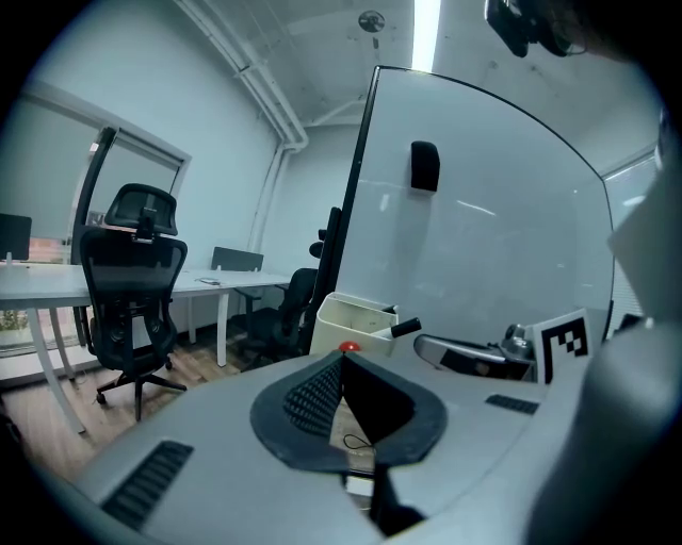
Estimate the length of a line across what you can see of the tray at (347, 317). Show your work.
True size ≈ 10.6 cm
Edge pixels: (315, 321), (391, 333)
Size in the image = √((391 - 315)² + (333 - 321)²) = 77 px
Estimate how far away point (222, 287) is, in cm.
101.1
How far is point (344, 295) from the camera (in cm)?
31.0
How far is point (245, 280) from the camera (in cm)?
139.3
